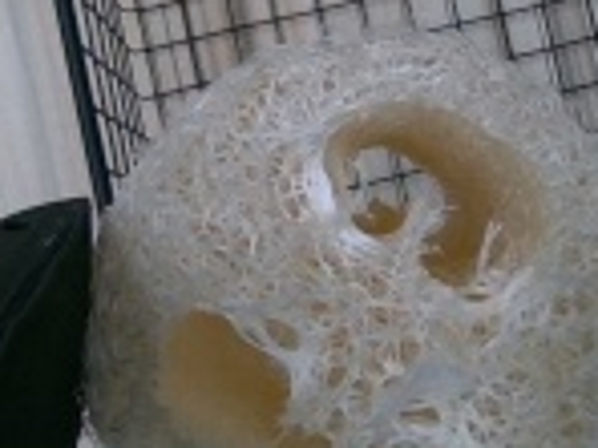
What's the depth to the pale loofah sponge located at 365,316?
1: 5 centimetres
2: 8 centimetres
2
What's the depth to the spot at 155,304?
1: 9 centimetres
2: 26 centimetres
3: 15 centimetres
1
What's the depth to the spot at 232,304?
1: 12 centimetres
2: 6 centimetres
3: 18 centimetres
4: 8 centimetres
4
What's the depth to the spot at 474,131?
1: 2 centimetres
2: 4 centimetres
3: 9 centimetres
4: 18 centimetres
3
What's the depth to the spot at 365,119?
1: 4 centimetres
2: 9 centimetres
2
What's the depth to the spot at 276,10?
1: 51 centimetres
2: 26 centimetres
2
